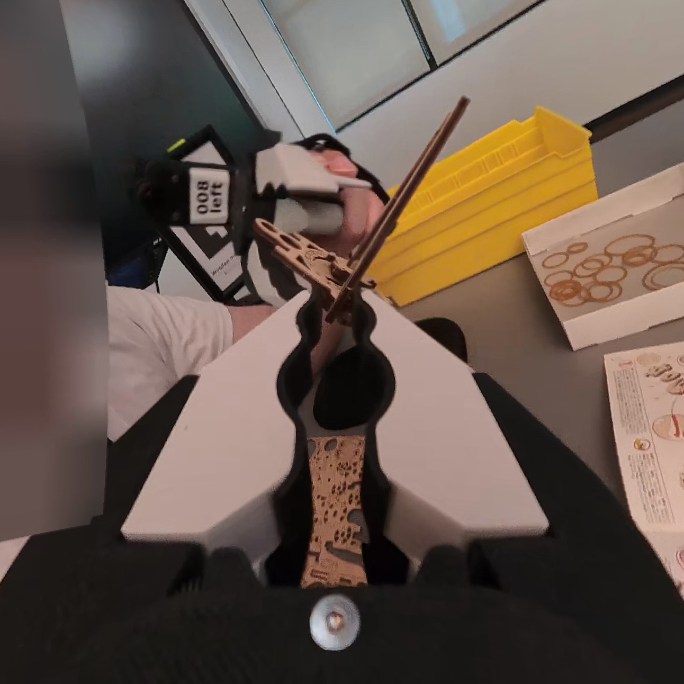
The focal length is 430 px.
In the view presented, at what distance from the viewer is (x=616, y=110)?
247.1 centimetres

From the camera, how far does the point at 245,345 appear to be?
10.4 cm

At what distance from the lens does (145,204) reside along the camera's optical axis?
283 millimetres

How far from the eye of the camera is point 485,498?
0.07 m

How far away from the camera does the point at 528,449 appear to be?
0.08 meters

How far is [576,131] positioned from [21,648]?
0.57m

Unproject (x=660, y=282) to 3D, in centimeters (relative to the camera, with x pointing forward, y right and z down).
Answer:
(37.4, 28.0, -5.3)

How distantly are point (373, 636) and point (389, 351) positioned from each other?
0.199 feet

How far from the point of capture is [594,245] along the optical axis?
0.46 meters

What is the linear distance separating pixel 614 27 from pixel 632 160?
2.47m

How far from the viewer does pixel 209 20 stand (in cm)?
225.5

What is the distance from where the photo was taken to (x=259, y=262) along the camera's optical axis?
10.38 inches

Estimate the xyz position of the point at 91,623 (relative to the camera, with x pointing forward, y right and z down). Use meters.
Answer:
(0.055, -0.031, 0.035)

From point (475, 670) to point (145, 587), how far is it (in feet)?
0.14

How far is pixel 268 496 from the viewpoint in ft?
0.23

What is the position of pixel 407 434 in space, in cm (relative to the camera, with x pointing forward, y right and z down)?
(8.0, 1.2, 1.7)
